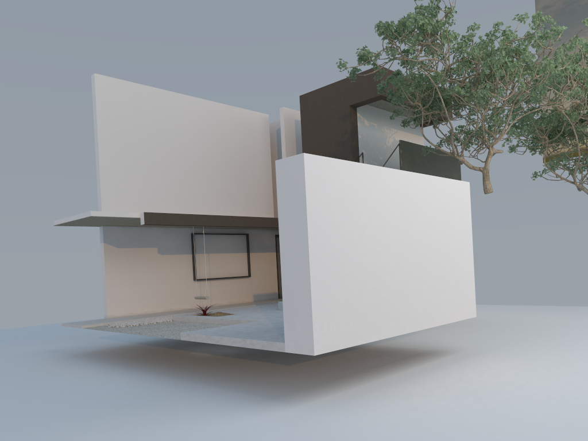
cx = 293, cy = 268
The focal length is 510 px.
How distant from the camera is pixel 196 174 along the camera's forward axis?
1391cm

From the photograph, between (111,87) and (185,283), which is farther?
(185,283)

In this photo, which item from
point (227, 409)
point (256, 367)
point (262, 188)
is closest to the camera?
point (227, 409)

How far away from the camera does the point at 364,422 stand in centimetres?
537

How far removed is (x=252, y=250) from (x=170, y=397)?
8687 mm

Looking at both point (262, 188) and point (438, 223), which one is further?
point (262, 188)

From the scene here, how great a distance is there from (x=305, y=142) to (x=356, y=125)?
165 cm

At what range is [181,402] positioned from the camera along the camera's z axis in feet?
21.6

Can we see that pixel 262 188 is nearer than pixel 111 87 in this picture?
No

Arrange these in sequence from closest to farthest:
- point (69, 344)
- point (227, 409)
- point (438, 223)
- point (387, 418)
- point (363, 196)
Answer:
point (387, 418) < point (227, 409) < point (363, 196) < point (438, 223) < point (69, 344)

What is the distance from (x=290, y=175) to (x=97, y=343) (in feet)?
29.6

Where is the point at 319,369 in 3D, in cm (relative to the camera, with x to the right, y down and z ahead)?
(41, 164, 822)

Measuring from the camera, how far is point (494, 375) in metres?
7.15

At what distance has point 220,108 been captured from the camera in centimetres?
1459

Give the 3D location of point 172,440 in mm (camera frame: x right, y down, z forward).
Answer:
(-1223, 1736, 5107)

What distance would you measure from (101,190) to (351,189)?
769 cm

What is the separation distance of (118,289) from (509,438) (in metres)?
9.83

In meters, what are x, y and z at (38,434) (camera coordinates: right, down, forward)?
(-2.80, 1.82, 5.55)

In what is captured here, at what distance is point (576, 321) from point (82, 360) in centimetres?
1136

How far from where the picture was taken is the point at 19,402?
704 cm

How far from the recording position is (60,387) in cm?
786

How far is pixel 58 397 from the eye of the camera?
286 inches

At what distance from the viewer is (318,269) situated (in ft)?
19.7
